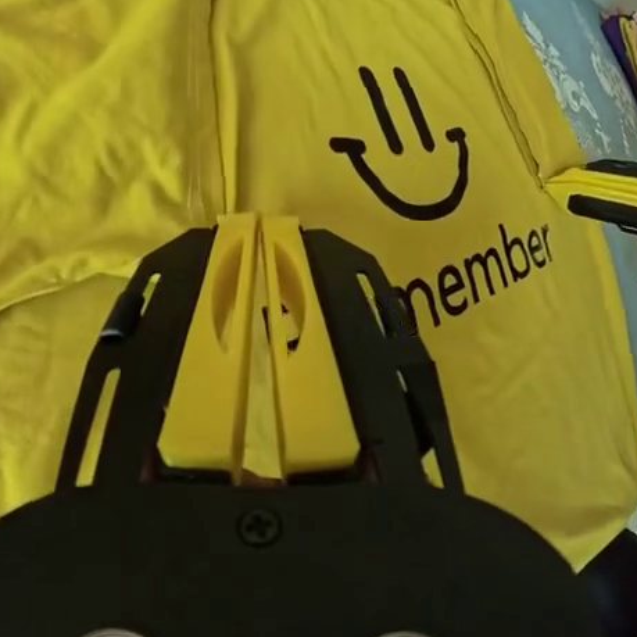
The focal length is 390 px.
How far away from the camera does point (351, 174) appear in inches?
11.23

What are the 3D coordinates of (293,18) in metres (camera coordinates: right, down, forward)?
(-0.013, -0.250, 0.264)

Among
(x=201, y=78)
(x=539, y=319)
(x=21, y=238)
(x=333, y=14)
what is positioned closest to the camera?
(x=21, y=238)

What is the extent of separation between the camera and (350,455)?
7.0 centimetres

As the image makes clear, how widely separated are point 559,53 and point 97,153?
81.2 centimetres

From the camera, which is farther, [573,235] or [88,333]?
[573,235]

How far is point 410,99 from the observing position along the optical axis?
0.324 metres

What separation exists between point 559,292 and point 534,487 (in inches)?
8.61

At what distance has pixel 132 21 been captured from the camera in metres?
0.184

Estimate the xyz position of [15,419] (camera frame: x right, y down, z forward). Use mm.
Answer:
(-150, 61, 160)

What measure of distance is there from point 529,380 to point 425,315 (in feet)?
0.536

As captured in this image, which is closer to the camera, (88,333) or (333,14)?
(88,333)

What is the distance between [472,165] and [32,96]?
38.2cm

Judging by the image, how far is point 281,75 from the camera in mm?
256

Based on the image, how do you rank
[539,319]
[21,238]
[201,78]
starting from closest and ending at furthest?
[21,238]
[201,78]
[539,319]

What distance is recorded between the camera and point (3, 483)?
15.4cm

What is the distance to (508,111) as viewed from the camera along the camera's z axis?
1.328ft

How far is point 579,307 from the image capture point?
446mm

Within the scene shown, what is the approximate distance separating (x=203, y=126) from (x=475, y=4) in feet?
1.481

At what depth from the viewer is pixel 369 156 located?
0.295m

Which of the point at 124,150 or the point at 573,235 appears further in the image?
the point at 573,235

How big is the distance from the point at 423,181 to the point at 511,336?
175 millimetres

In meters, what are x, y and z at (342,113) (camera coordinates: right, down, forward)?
(0.023, -0.162, 0.284)
